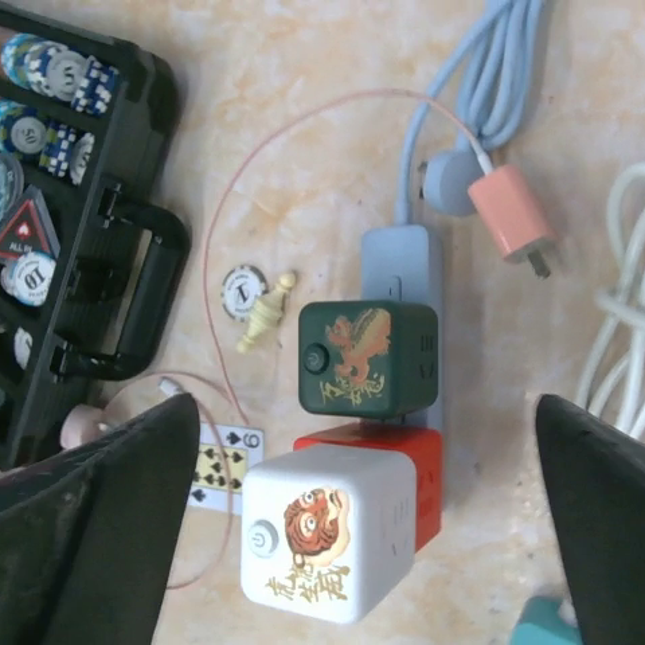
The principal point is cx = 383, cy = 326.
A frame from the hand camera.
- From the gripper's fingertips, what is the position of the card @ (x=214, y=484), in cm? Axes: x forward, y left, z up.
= (27.9, 12.1, -9.6)
